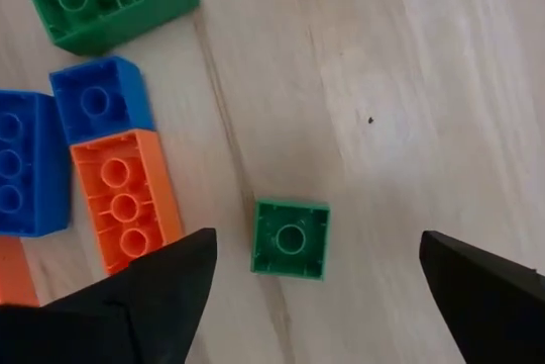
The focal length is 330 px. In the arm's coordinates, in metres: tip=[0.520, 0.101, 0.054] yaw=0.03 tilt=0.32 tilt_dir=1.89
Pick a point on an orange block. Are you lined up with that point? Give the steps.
Orange block: at (126, 206)
Where the gripper would land: (323, 221)
Offset right in the image ≈ -0.088 m
Offset up in the image ≈ 0.007 m
Image right, in the arm's axes = (cos(yaw), sin(yaw)) = (cos(0.03), sin(0.03)) = (1.000, 0.030)
Image up, in the arm's axes = (-sin(yaw), cos(yaw)) = (-0.030, 1.000)
Move = offset right × image right + offset up × image up = -0.088 × (1.000, 0.030) + 0.007 × (-0.030, 1.000) = (-0.088, 0.004) m
Goal = tip + move = (0.520, 0.101) + (-0.088, 0.004) = (0.432, 0.105) m
Length of the move = √((-0.088)² + 0.004²) = 0.088 m
Lined up (within 0.02 m)? 0.088 ≥ 0.02, so no
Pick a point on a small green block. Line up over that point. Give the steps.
Small green block: at (290, 240)
Where the gripper would land: (323, 221)
Offset right in the image ≈ -0.014 m
Offset up in the image ≈ -0.009 m
Image right, in the arm's axes = (cos(yaw), sin(yaw)) = (cos(0.03), sin(0.03)) = (1.000, 0.030)
Image up, in the arm's axes = (-sin(yaw), cos(yaw)) = (-0.030, 1.000)
Move = offset right × image right + offset up × image up = -0.014 × (1.000, 0.030) + (-0.009) × (-0.030, 1.000) = (-0.014, -0.009) m
Goal = tip + move = (0.520, 0.101) + (-0.014, -0.009) = (0.506, 0.092) m
Length of the move = √((-0.014)² + (-0.009)²) = 0.017 m
Already lined up (within 0.02 m)? 0.017 < 0.02, so yes
